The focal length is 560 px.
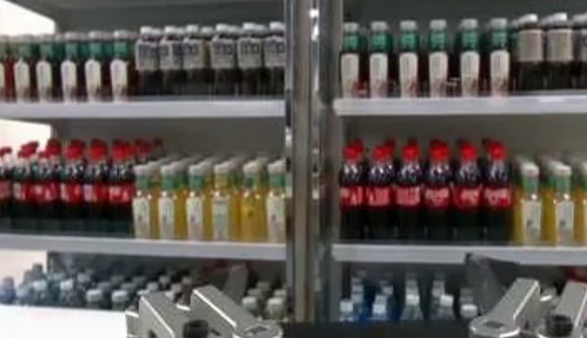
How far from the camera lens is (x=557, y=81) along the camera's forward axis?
1268 mm

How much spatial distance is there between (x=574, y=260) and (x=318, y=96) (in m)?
0.70

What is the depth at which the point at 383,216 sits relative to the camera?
1.35 meters

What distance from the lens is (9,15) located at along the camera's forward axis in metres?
2.17

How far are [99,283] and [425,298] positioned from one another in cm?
89.5

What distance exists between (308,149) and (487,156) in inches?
17.17

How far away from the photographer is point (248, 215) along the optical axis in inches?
56.32

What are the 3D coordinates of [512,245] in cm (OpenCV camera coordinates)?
(52.3, 18.1, 128.2)

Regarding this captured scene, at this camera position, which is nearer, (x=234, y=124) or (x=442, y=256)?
(x=442, y=256)

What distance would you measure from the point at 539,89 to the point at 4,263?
2054 mm

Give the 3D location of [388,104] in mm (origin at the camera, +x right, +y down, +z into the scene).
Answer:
(231, -155, 1316)

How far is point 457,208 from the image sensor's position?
130.8 centimetres

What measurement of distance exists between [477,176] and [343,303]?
17.83 inches

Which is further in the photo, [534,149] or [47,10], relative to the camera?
[47,10]

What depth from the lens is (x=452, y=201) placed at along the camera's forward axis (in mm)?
1320

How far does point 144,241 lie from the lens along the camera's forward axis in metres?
1.46

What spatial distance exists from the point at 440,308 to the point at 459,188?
29.1cm

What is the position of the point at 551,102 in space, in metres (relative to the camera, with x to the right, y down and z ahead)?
(0.609, -0.156, 1.254)

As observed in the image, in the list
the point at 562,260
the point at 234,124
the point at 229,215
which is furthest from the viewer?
the point at 234,124

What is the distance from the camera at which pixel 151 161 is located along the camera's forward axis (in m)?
1.60

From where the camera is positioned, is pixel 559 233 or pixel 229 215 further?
pixel 229 215

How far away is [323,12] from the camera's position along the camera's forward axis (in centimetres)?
127.9

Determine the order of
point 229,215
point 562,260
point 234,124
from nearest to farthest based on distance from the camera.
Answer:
point 562,260 → point 229,215 → point 234,124
